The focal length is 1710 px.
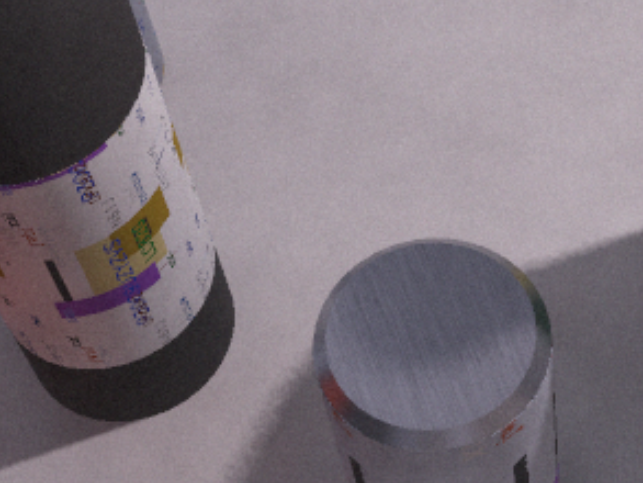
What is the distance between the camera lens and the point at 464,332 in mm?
467

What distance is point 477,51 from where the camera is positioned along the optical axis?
671mm

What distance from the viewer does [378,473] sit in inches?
18.85

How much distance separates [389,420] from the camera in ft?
1.50

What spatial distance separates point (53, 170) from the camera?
1.568 ft

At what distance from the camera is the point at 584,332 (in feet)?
1.97

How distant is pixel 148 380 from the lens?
58.5cm

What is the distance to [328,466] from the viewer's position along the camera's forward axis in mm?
586

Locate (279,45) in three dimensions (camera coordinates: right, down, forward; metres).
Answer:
(-0.017, -0.079, 0.686)

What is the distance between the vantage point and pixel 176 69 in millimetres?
686
